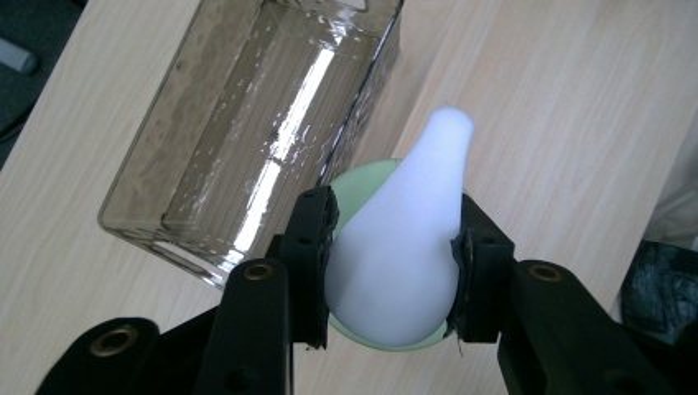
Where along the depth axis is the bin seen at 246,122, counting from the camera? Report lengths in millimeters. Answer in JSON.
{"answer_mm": 351}

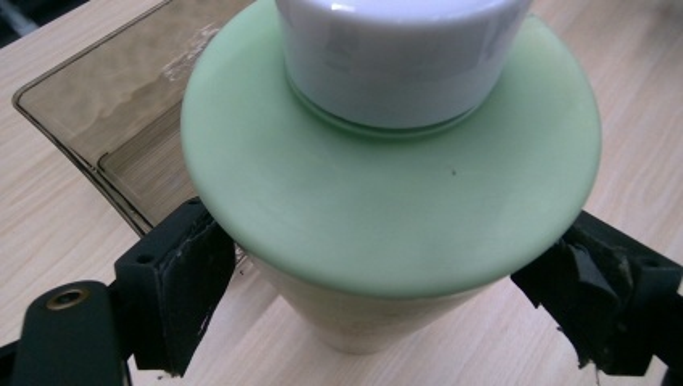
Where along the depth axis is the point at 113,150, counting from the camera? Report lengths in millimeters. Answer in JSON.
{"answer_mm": 279}

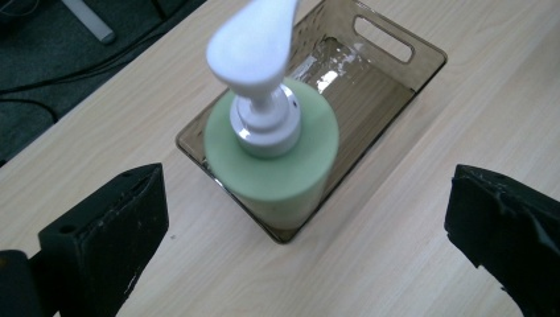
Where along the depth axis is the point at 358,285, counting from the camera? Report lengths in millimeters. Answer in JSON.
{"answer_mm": 305}

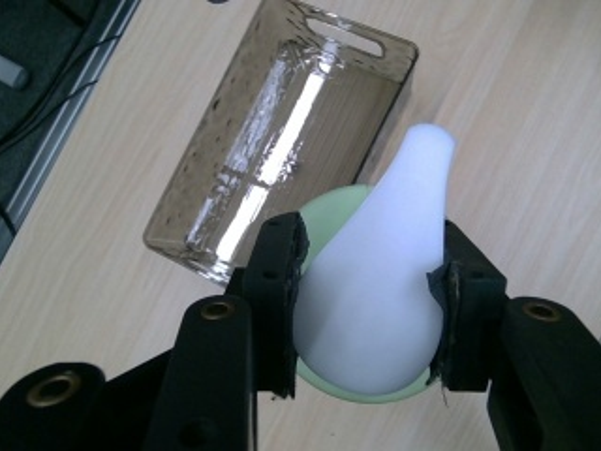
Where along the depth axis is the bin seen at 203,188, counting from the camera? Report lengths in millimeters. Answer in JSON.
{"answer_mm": 435}

